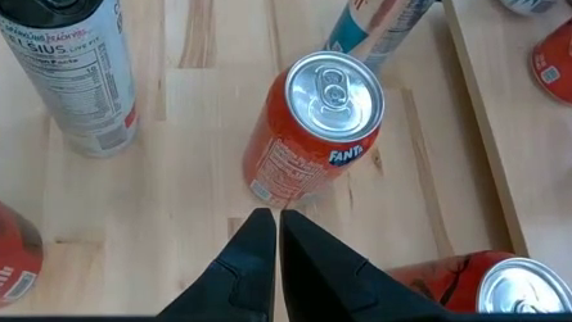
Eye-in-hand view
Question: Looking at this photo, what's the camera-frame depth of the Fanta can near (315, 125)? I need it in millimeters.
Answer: 214 millimetres

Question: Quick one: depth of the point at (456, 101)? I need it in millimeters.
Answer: 397 millimetres

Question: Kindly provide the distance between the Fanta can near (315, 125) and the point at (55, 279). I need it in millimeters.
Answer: 201 millimetres

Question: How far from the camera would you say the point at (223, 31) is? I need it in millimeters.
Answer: 364 millimetres

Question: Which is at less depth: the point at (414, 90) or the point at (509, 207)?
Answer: the point at (509, 207)

